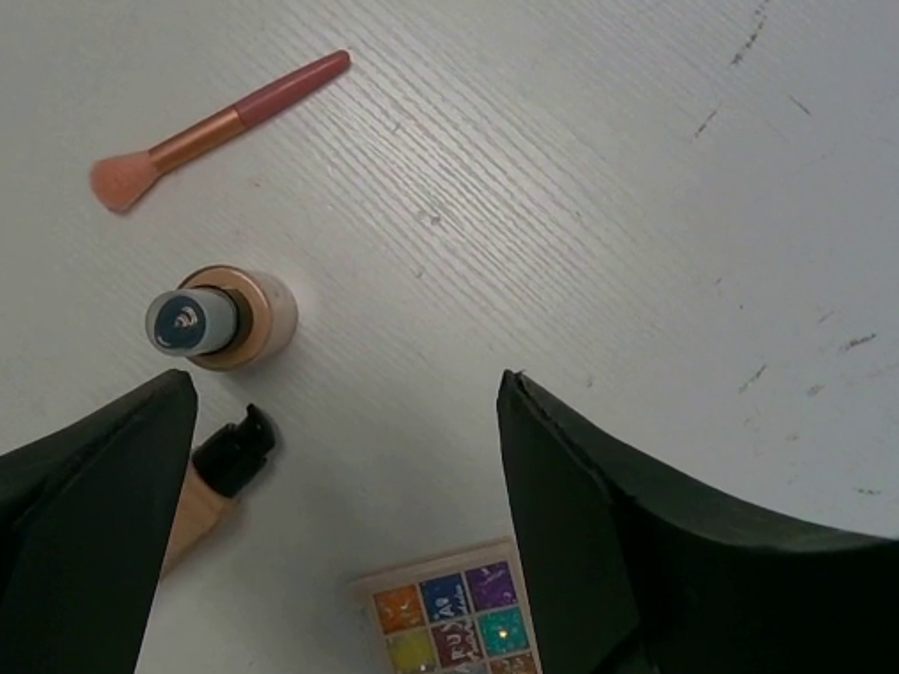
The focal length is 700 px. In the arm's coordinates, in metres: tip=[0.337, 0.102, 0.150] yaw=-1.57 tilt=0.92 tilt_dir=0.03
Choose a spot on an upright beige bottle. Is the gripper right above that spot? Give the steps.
Upright beige bottle: at (215, 318)
Where the gripper would land: (373, 361)
Error right in the picture ~ -0.042 m
Error up in the picture ~ 0.015 m
Picture right, in the arm's axes = (cos(yaw), sin(yaw)) = (cos(-1.57), sin(-1.57)) = (0.001, -1.000)
Picture up, in the arm's axes = (-sin(yaw), cos(yaw)) = (1.000, 0.001)
Move = error right * picture right + error up * picture up = -0.042 * (0.001, -1.000) + 0.015 * (1.000, 0.001) = (0.015, 0.042) m
Goal = tip + move = (0.337, 0.102) + (0.015, 0.042) = (0.352, 0.144) m
Distance to move = sqrt(0.015**2 + 0.042**2) = 0.045 m
Lined up (within 0.02 m)? 0.045 >= 0.02, so no
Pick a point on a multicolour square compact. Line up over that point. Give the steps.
Multicolour square compact: at (456, 630)
Where the gripper would land: (373, 361)
Error right in the picture ~ 0.035 m
Error up in the picture ~ -0.109 m
Picture right, in the arm's axes = (cos(yaw), sin(yaw)) = (cos(-1.57), sin(-1.57)) = (0.001, -1.000)
Picture up, in the arm's axes = (-sin(yaw), cos(yaw)) = (1.000, 0.001)
Move = error right * picture right + error up * picture up = 0.035 * (0.001, -1.000) + (-0.109) * (1.000, 0.001) = (-0.109, -0.035) m
Goal = tip + move = (0.337, 0.102) + (-0.109, -0.035) = (0.228, 0.067) m
Distance to move = sqrt((-0.109)**2 + (-0.035)**2) = 0.114 m
Lined up before moving (within 0.02 m)? 0.114 >= 0.02, so no
